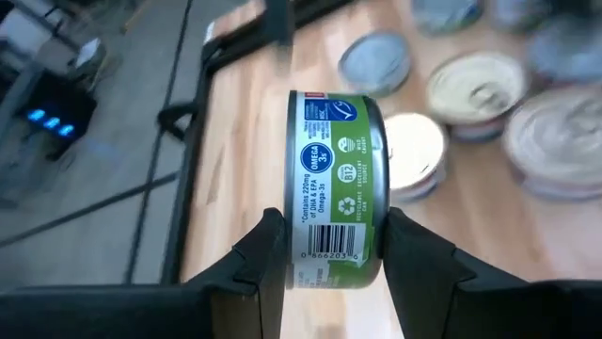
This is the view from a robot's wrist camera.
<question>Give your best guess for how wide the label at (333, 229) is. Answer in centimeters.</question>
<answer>2.5 centimeters</answer>
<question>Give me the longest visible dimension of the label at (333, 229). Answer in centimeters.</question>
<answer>7.2 centimeters</answer>
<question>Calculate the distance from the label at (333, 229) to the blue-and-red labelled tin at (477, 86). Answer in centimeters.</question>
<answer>26.4 centimeters</answer>
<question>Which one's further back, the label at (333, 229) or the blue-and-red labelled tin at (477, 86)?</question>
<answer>The blue-and-red labelled tin</answer>
